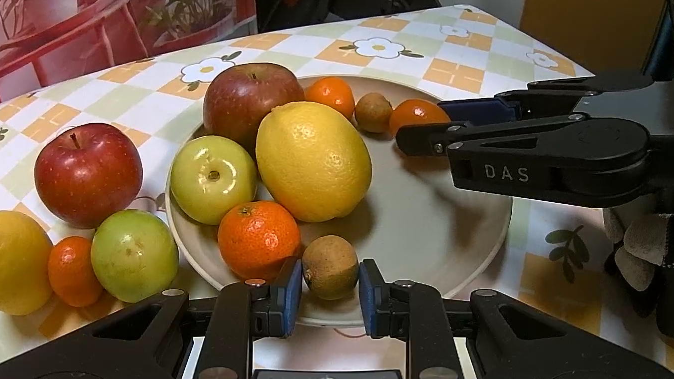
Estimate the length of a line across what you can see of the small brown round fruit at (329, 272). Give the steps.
Physical size: about 2.7 cm
Edges: (329, 235), (329, 300)
Size in the image = 300 - 235 = 65 px
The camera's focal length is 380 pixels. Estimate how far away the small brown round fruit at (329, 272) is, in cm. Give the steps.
Depth = focal length * physical size / size in the image = 380 * 2.7 / 65 = 15.8 cm
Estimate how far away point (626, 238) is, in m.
0.135
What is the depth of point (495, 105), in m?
0.206
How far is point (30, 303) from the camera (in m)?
0.140
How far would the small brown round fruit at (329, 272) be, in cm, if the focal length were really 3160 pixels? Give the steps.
Depth = focal length * physical size / size in the image = 3160 * 2.7 / 65 = 131.3 cm
